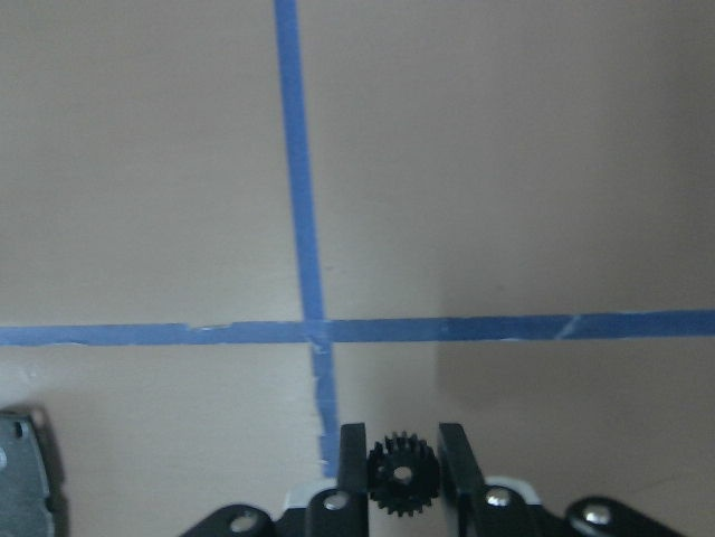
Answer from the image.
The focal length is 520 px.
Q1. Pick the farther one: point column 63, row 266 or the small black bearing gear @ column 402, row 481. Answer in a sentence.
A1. Of point column 63, row 266 and the small black bearing gear @ column 402, row 481, the one farther from the camera is point column 63, row 266.

